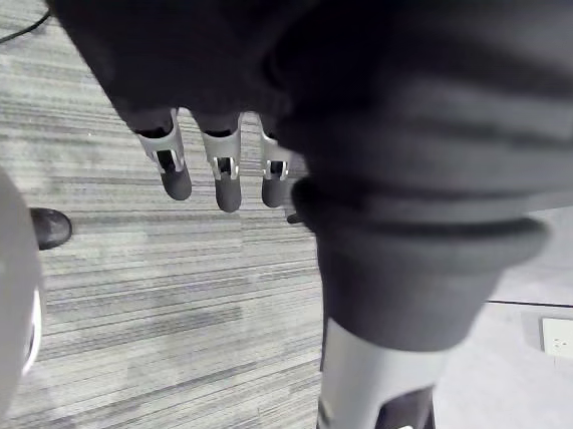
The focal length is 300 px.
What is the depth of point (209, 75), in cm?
6.7
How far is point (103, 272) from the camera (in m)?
0.537
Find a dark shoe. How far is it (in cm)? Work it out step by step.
Position in the image: (53, 228)
Opposite edges: (48, 208), (57, 245)
Size in the image = √((57 − 48)² + (245 − 208)²) = 38 px
Physical size ≈ 6.1 cm
Depth = focal length × physical size ÷ size in the image = 300 × 6.1 ÷ 38 = 48.2 cm
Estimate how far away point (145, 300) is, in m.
0.573
